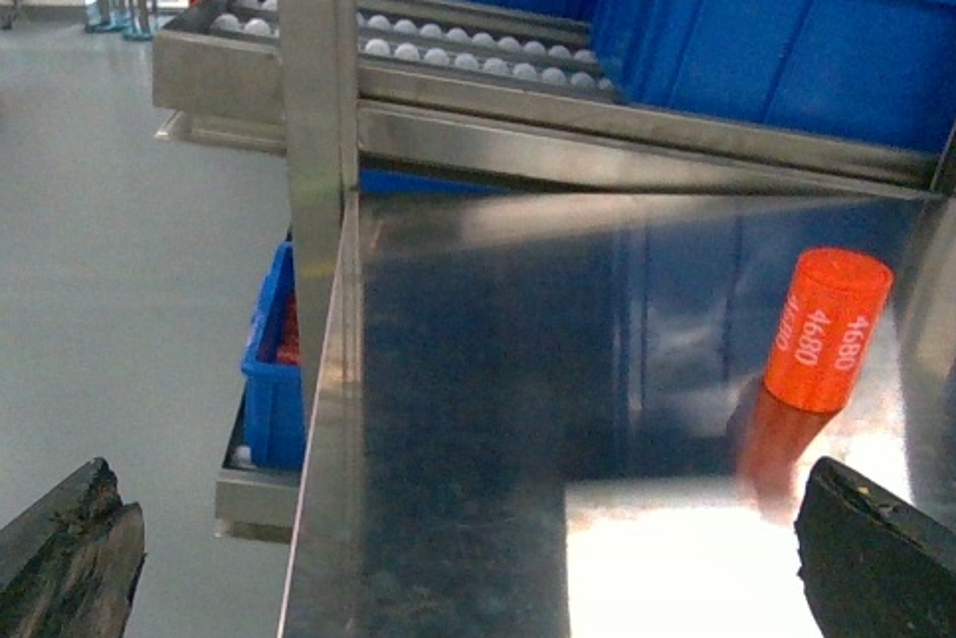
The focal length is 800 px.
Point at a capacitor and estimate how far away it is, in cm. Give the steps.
Pixel: (826, 327)
Opposite edges: (799, 408), (852, 250)
Apparent span = √((852 - 799)² + (408 - 250)²) = 167 px
Physical span ≈ 9.4 cm
Depth = focal length × physical span / apparent span = 800 × 9.4 / 167 = 45.0 cm
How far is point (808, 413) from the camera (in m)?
0.462
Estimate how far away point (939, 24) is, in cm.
75.0
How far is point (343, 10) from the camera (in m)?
0.667
